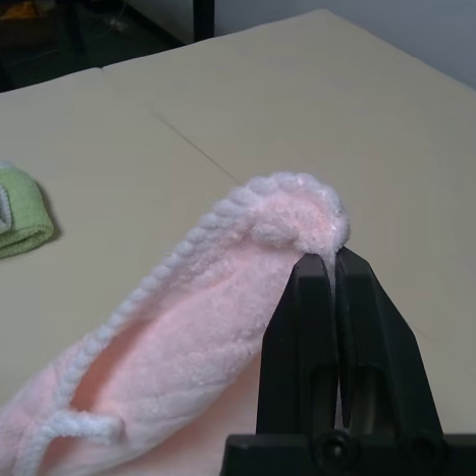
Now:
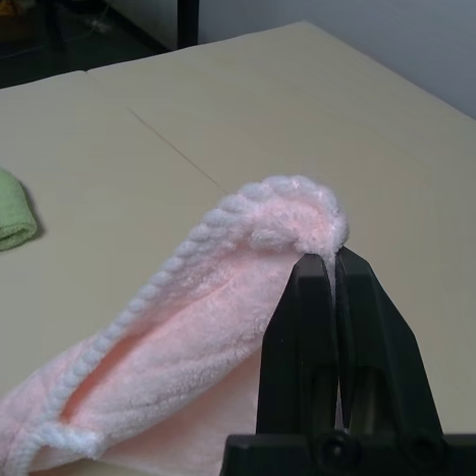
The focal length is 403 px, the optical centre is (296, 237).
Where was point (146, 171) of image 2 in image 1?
[162, 169]
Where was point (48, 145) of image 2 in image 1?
[64, 144]
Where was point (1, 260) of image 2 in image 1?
[18, 263]
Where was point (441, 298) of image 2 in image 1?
[473, 295]
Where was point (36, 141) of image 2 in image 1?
[52, 140]
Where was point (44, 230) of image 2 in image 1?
[61, 232]
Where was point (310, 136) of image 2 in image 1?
[330, 127]
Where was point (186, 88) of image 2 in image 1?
[202, 81]
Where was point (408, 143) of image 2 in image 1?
[433, 131]
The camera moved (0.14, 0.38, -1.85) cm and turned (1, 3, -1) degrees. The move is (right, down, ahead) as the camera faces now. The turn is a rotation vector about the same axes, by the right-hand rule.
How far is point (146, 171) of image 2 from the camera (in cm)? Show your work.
Same point in image 1: (162, 169)
Lens distortion: small
Corrected for the turn = (162, 169) rotated by (-1, -3, 1) degrees = (140, 172)
Shift in x = 140 - 146 = -6 px, too small to triangulate
Estimated depth ≈ 46.1 cm
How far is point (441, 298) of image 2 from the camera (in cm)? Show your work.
Same point in image 1: (473, 295)
Lens distortion: small
Corrected for the turn = (473, 295) rotated by (-1, -3, 1) degrees = (448, 304)
Shift in x = 448 - 441 = 7 px, too small to triangulate
Estimated depth ≈ 44.1 cm
